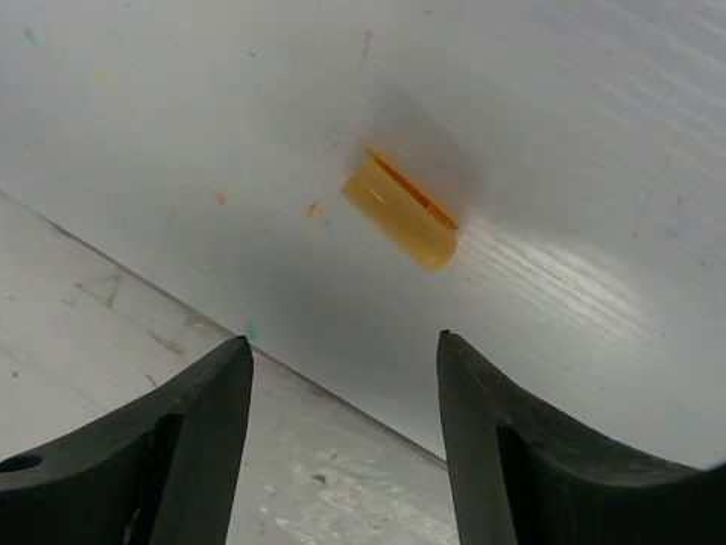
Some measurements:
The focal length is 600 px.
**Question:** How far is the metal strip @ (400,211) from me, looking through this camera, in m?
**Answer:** about 0.191 m

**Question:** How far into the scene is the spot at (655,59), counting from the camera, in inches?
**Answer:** about 6.3 in

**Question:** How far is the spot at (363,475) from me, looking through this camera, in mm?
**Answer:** about 257 mm

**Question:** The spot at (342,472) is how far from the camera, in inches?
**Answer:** about 10.3 in

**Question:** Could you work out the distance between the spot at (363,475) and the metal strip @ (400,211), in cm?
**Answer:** about 12.6 cm

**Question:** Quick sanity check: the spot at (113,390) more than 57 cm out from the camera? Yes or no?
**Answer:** no

